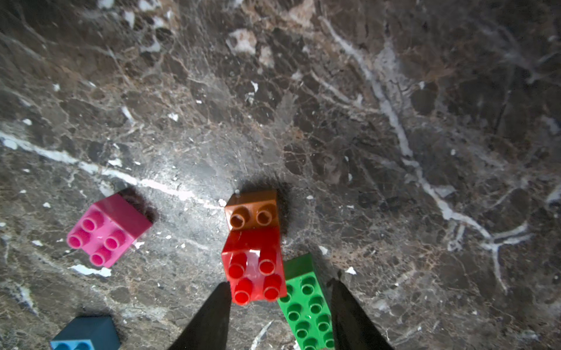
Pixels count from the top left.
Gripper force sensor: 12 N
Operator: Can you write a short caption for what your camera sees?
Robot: Colourful toy bricks lie on a dark, veined stone surface near a gripper's black fingers.
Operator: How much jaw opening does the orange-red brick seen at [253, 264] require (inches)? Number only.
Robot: 1.2
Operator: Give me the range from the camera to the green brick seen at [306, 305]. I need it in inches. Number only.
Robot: 5.4
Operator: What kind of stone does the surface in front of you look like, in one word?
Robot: Marble
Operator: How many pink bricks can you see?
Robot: Just one
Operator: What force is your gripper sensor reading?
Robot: My gripper force sensor reads 12 N.
